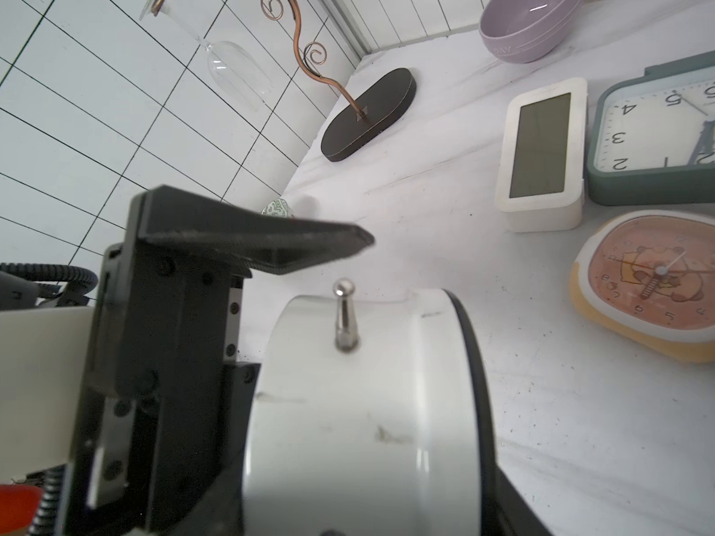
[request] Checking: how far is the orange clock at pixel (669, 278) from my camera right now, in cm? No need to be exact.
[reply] Measured from the camera, the orange clock at pixel (669, 278) is 21 centimeters away.
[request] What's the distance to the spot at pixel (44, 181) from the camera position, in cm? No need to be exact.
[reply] The distance from the camera to the spot at pixel (44, 181) is 51 centimeters.
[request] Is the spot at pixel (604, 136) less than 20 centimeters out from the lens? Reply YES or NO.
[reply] NO
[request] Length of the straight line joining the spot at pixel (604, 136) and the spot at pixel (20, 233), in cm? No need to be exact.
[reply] The real-world distance between the spot at pixel (604, 136) and the spot at pixel (20, 233) is approximately 83 centimeters.
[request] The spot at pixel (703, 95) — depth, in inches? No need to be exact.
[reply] The spot at pixel (703, 95) sits 9 inches from the camera.
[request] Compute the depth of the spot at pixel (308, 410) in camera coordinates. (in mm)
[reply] The spot at pixel (308, 410) sits 65 millimeters from the camera.
